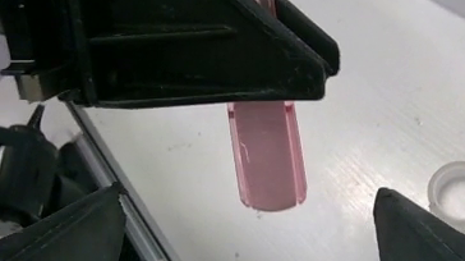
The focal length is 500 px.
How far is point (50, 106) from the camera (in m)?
0.626
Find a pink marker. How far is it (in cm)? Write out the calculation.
Location: (265, 133)
Opposite edges: (235, 160), (300, 150)
Apparent size = √((300 - 235)² + (160 - 150)²) = 66 px
Actual size ≈ 2.5 cm
Distance = focal length × actual size / apparent size = 500 × 2.5 / 66 = 18.9 cm
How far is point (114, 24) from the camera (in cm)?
17.0
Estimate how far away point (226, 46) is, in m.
0.167
